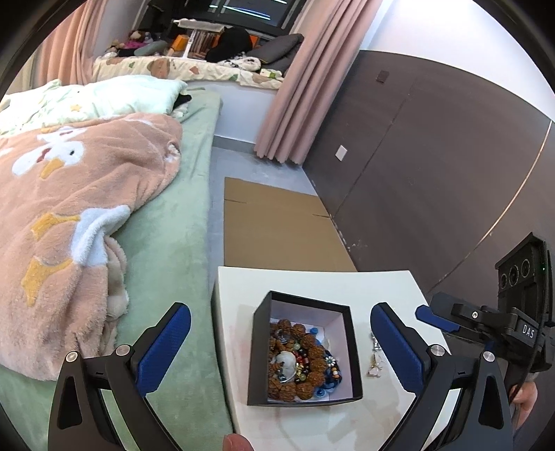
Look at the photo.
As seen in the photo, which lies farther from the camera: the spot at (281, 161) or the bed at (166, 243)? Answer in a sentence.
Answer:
The spot at (281, 161) is further away.
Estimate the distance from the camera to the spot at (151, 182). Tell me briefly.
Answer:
Somewhere near 33 cm.
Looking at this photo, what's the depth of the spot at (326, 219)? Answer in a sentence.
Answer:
That's 132 cm.
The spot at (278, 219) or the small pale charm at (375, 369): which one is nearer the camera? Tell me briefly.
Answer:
the small pale charm at (375, 369)
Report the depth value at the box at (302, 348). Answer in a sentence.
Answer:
The depth is 21 cm.
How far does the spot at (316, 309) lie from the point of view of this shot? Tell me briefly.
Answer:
23 cm from the camera.
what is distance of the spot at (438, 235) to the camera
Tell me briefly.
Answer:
Roughly 66 cm.
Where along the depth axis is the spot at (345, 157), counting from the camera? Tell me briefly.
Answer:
127 cm.
